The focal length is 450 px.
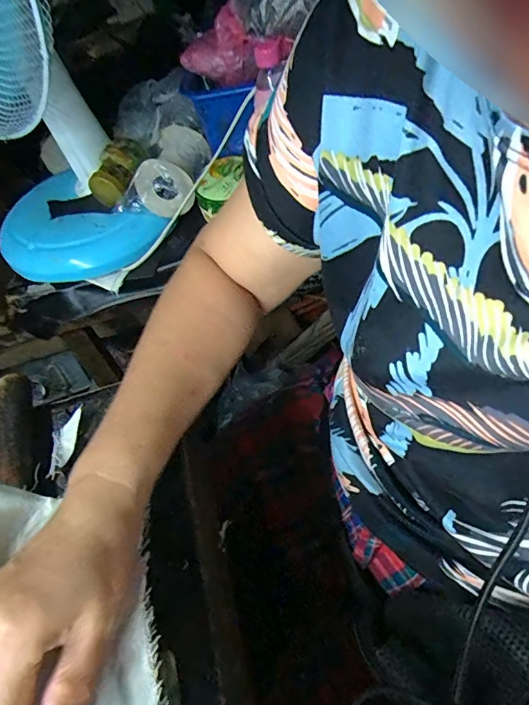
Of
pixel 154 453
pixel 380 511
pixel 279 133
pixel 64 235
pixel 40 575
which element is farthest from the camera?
pixel 64 235

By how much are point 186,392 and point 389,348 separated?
0.473 feet

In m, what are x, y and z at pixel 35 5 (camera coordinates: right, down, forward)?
(-0.198, -0.300, 0.386)

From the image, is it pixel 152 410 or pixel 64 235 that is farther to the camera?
pixel 64 235

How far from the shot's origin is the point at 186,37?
1134 mm

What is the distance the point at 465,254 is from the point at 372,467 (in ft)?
0.637

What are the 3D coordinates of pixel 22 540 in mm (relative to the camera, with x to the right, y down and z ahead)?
(-159, 124, 295)

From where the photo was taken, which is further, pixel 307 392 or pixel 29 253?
pixel 29 253

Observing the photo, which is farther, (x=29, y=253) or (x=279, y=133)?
(x=29, y=253)

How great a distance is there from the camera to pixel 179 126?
0.689 m

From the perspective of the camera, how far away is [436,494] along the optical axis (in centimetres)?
28.5

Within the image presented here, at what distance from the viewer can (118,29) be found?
1.373 metres

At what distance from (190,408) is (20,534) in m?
0.137

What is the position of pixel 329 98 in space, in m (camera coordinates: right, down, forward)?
(0.030, -0.118, 0.209)

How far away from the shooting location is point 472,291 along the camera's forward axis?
0.208 meters

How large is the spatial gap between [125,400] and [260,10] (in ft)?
1.748

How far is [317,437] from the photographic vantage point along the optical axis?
19.32 inches

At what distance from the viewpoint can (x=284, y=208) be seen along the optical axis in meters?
0.281

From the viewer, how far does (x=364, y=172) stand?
0.726 feet

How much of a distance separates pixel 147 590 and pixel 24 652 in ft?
0.228

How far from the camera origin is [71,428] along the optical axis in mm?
378

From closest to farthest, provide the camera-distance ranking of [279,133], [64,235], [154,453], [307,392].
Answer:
[279,133]
[154,453]
[307,392]
[64,235]

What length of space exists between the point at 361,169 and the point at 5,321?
68.5 centimetres
